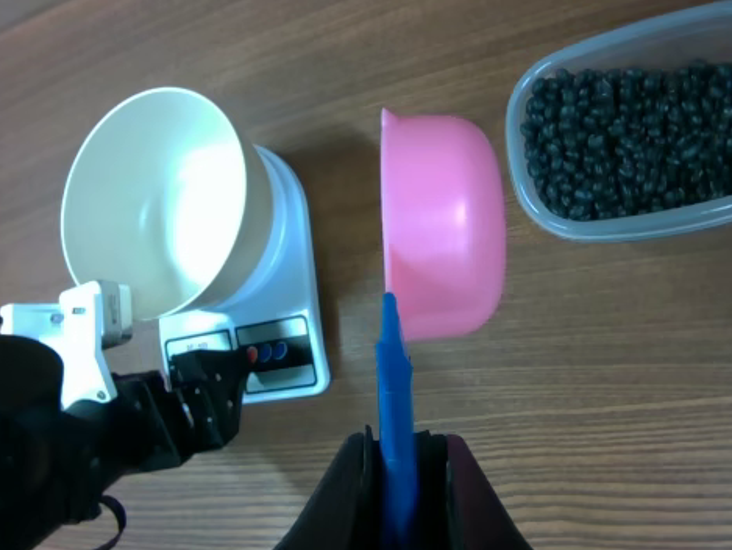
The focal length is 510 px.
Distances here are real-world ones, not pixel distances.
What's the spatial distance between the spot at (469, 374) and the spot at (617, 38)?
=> 234 mm
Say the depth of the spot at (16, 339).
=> 262 mm
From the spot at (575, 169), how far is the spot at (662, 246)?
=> 93 mm
